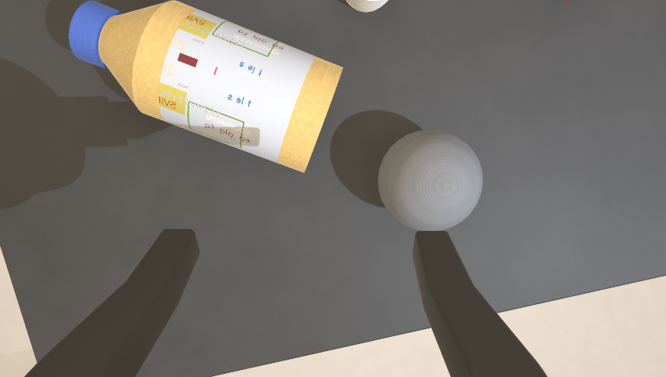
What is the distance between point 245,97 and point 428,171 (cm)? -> Approx. 9.4 centimetres
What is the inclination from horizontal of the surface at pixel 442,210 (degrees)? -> Approx. 25°
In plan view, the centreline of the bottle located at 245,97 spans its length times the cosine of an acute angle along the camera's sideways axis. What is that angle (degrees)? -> Approx. 21°
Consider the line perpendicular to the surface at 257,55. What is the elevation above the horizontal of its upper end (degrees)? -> Approx. 58°
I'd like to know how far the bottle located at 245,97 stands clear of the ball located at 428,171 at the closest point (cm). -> Approx. 3.9 centimetres
